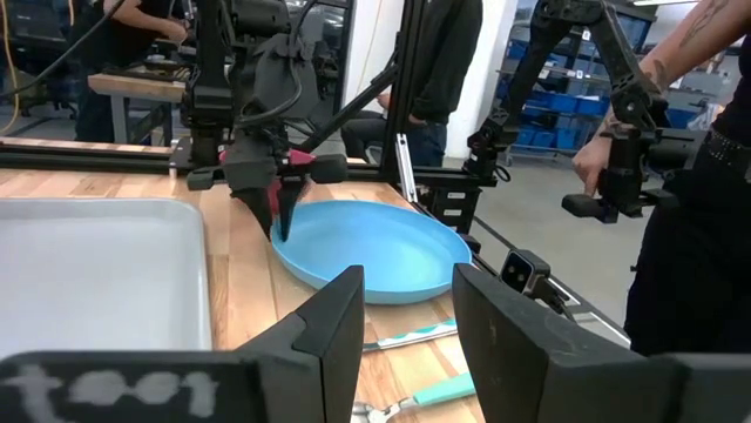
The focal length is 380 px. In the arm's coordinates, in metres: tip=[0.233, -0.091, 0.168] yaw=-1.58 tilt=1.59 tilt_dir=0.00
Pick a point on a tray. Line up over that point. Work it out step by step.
Tray: at (95, 270)
Where the gripper would land: below the image
Offset right in the image ~ -0.279 m
Offset up in the image ~ 0.245 m
Image right, in the arm's axes = (cos(yaw), sin(yaw)) = (cos(-1.58), sin(-1.58)) = (-0.009, -1.000)
Image up, in the arm's axes = (-sin(yaw), cos(yaw)) = (1.000, -0.009)
Move = offset right * image right + offset up * image up = -0.279 * (-0.009, -1.000) + 0.245 * (1.000, -0.009) = (0.248, 0.277) m
Goal = tip + move = (0.233, -0.091) + (0.248, 0.277) = (0.481, 0.186) m
Distance to move = sqrt(0.248**2 + 0.277**2) = 0.372 m
Lined up before the move (within 0.02 m)? 0.372 >= 0.02, so no
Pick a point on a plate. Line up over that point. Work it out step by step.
Plate: at (376, 254)
Where the gripper would land: below the image
Offset right in the image ~ 0.008 m
Offset up in the image ~ 0.369 m
Image right, in the arm's axes = (cos(yaw), sin(yaw)) = (cos(-1.58), sin(-1.58)) = (-0.009, -1.000)
Image up, in the arm's axes = (-sin(yaw), cos(yaw)) = (1.000, -0.009)
Move = offset right * image right + offset up * image up = 0.008 * (-0.009, -1.000) + 0.369 * (1.000, -0.009) = (0.369, -0.011) m
Goal = tip + move = (0.233, -0.091) + (0.369, -0.011) = (0.602, -0.102) m
Distance to move = sqrt(0.369**2 + (-0.011)**2) = 0.369 m
Lined up before the move (within 0.02 m)? 0.369 >= 0.02, so no
